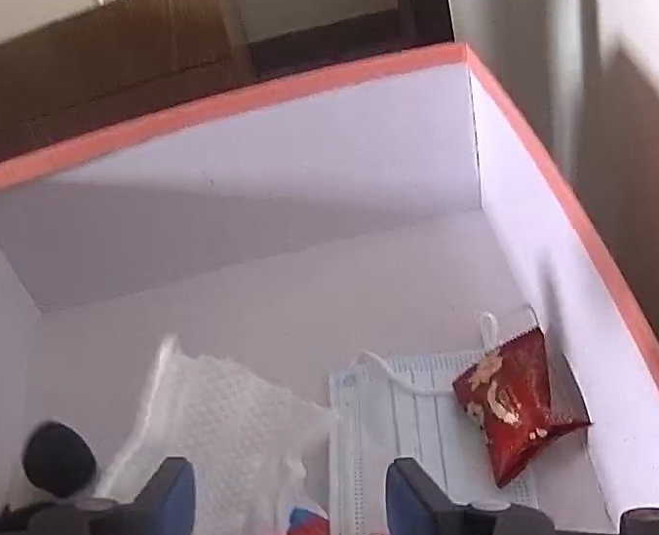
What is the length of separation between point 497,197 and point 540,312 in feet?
0.24

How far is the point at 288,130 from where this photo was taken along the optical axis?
39.2cm

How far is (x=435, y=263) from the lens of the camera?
16.50 inches

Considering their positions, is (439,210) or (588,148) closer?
(439,210)

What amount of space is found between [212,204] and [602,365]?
9.44 inches

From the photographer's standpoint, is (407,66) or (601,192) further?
(601,192)

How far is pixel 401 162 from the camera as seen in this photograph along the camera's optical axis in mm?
413

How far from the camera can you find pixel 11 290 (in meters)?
0.42

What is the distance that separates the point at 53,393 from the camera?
0.41m

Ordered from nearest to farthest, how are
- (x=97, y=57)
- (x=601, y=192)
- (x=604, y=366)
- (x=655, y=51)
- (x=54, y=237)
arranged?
(x=604, y=366)
(x=655, y=51)
(x=54, y=237)
(x=601, y=192)
(x=97, y=57)

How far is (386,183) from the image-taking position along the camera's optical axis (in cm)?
42.4

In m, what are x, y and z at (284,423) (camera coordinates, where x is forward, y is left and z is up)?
(0.285, 0.018, -0.062)

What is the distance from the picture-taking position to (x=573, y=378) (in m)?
0.32

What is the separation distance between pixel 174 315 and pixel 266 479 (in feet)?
0.59

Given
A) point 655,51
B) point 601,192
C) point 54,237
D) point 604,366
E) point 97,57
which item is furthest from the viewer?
point 97,57

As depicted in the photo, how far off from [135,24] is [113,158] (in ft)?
1.75

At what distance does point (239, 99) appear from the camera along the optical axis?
0.38m

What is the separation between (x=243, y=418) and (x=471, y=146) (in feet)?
0.71

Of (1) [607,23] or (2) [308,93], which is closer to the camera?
(2) [308,93]

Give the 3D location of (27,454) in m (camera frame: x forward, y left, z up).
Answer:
(0.282, 0.128, -0.079)

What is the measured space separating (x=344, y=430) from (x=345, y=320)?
7.8 cm

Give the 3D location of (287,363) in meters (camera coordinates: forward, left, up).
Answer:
(0.392, 0.023, -0.052)

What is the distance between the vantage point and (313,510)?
294 mm
